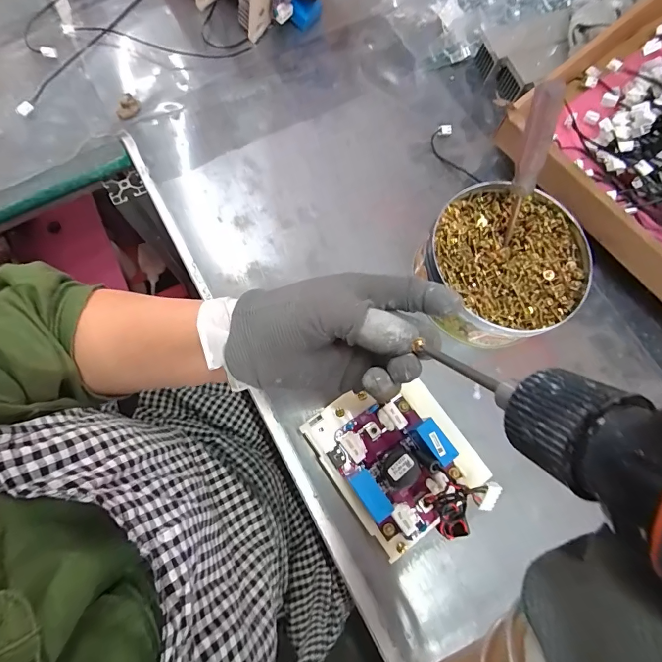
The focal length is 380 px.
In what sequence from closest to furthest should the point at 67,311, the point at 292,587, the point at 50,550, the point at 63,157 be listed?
the point at 50,550 → the point at 67,311 → the point at 63,157 → the point at 292,587

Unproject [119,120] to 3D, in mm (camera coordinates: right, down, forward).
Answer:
(-232, -232, 419)

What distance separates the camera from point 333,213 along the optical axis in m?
0.417

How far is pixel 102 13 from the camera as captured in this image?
0.456 meters

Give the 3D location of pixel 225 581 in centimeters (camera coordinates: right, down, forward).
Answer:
(-7.2, 17.1, 25.9)

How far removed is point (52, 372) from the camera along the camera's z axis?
24.6 centimetres

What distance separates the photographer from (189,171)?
410 millimetres

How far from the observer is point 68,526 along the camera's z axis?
7.59 inches

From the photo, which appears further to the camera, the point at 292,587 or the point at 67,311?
the point at 292,587

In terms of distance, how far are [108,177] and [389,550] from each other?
46.8 cm

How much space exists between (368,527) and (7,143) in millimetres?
535

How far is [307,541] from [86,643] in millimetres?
318

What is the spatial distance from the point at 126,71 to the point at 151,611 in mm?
522

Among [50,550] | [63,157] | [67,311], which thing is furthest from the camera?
[63,157]

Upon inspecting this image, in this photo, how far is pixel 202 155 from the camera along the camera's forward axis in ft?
1.367

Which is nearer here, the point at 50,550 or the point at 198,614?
the point at 50,550

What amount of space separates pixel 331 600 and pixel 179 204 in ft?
1.615

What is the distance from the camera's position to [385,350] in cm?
21.2

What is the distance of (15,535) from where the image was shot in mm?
171

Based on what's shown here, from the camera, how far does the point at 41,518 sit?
0.606 feet

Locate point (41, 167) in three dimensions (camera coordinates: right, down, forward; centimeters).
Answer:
(-30.3, -17.1, 39.9)

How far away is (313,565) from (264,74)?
580mm

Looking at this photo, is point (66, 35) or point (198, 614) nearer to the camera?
point (198, 614)
